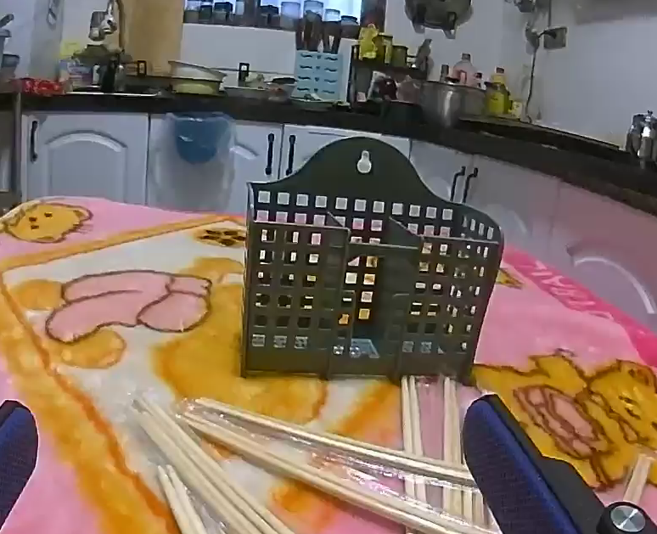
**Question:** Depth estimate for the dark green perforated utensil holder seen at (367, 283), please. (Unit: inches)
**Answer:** It's roughly 14.1 in from the lens.

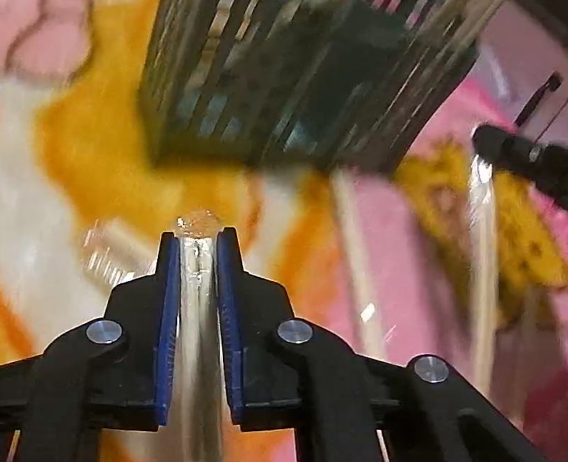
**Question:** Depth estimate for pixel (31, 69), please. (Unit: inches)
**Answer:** It's roughly 8.5 in from the lens.

